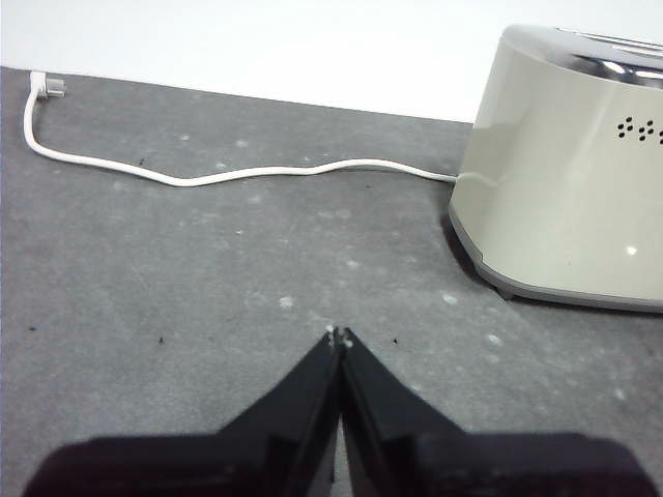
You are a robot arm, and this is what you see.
- range to pixel (369, 87): 73.8 cm
- range to pixel (31, 387): 24.2 cm
- range to pixel (598, 66): 27.2 cm
- range to pixel (92, 207): 39.2 cm
- range to pixel (433, 114): 77.7 cm
- range to pixel (152, 106): 61.6 cm
- pixel (108, 234) z-depth: 36.4 cm
